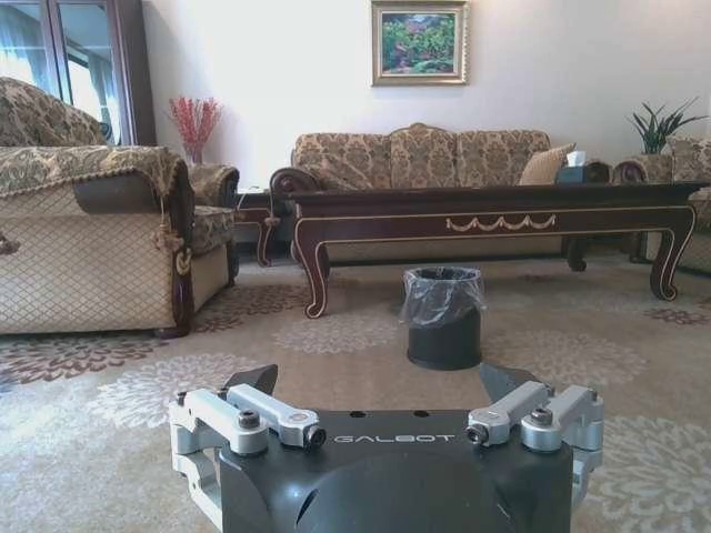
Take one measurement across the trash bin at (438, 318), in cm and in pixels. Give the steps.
Physical size: about 22.5 cm
Opposite edges: (401, 318), (480, 318)
Size in pixels = 480 - 401 = 79 px
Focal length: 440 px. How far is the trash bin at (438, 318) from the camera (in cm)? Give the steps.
Distance = focal length * physical size / size in pixels = 440 * 22.5 / 79 = 125.3 cm
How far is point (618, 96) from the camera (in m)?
3.722
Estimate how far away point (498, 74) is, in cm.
365.1
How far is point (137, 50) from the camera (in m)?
3.267
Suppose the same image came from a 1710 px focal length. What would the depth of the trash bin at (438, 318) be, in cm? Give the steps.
Distance = focal length * physical size / size in pixels = 1710 * 22.5 / 79 = 487.0 cm
